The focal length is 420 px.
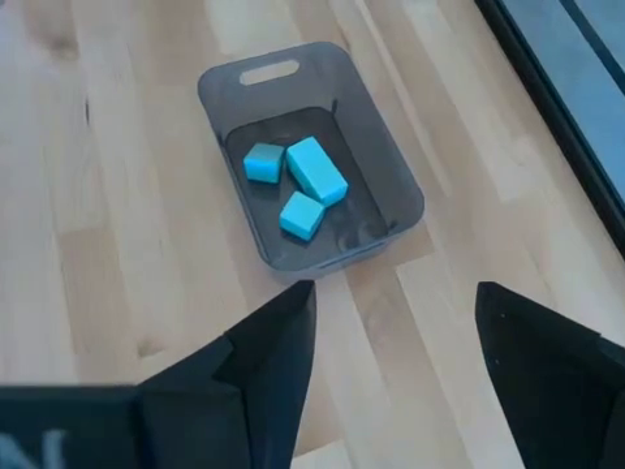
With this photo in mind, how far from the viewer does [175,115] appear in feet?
1.482

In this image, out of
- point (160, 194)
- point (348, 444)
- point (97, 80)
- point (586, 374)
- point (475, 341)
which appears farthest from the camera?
point (97, 80)

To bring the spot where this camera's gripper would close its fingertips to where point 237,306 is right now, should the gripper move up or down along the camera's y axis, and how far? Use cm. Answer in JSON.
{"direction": "down", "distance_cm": 4.7}

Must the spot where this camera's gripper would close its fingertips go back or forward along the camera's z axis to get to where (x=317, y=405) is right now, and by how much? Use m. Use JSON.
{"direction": "forward", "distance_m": 0.250}

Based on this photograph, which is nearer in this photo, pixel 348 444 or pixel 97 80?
pixel 348 444

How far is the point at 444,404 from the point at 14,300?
14.96 inches

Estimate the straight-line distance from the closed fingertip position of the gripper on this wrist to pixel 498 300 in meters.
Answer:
0.028

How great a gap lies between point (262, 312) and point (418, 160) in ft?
1.292

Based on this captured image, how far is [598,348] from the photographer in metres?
0.065

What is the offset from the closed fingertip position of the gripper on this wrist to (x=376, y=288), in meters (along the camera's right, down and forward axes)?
(0.041, 0.033, 0.289)

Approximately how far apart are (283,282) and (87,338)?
169 mm

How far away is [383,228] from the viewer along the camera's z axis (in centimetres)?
41.7

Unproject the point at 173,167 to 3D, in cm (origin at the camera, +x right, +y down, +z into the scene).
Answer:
(-13.6, -6.7, 43.1)

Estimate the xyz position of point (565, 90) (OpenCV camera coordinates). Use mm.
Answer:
(1020, -581, 1593)

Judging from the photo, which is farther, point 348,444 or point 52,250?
point 52,250

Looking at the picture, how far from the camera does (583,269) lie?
16.28 inches

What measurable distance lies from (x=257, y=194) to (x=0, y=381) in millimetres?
257

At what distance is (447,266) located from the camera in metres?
0.408

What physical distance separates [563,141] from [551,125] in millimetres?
24

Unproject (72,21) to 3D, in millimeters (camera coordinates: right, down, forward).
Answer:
(-264, -236, 486)

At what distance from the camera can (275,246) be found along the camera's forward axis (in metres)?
0.406

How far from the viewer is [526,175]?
44.9cm

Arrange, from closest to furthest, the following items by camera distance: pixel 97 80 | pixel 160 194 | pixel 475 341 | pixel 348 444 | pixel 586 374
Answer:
pixel 586 374
pixel 348 444
pixel 475 341
pixel 160 194
pixel 97 80

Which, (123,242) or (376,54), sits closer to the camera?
(123,242)

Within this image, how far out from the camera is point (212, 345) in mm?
73

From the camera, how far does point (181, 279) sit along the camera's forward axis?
0.392 m

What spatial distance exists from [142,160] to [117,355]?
0.185 m
